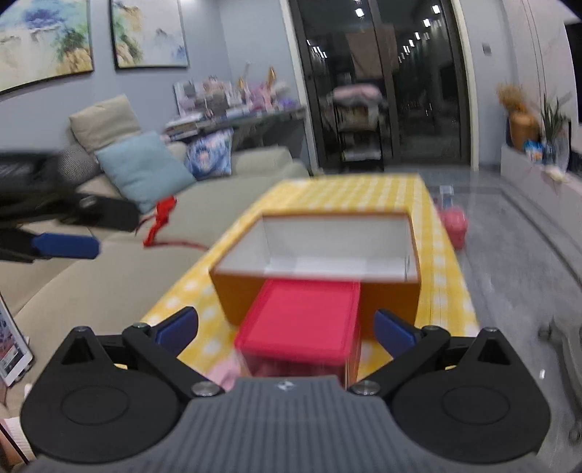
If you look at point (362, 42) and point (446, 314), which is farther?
point (362, 42)

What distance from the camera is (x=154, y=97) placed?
155.3 centimetres

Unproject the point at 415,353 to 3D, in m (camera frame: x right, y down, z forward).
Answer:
(0.039, 0.033, 0.071)

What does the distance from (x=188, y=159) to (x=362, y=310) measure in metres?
1.508

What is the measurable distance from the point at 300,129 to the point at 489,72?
6.831 ft

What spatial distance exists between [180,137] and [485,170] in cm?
276.5

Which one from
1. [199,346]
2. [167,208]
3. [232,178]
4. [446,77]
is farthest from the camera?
[446,77]

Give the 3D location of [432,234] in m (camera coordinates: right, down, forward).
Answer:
(0.346, -0.024, 0.581)

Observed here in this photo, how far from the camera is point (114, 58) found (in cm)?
114.1

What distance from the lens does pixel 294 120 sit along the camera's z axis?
2548 millimetres

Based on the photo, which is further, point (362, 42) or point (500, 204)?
point (362, 42)

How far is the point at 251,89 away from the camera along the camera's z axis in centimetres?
235.9

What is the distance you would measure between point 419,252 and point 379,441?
1.835 ft

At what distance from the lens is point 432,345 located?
7.5 centimetres

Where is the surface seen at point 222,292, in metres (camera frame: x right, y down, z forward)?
(-0.098, 0.073, 0.405)

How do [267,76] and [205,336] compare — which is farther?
[267,76]

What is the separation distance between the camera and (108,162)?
3.502 ft

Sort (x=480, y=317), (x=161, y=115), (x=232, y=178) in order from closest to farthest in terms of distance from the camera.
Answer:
(x=480, y=317) < (x=232, y=178) < (x=161, y=115)

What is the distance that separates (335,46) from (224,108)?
4.380ft

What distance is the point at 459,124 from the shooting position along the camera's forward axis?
215.9 centimetres

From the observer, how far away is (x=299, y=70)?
229.7cm

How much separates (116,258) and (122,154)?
0.635m

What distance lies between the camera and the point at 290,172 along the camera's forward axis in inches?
56.84
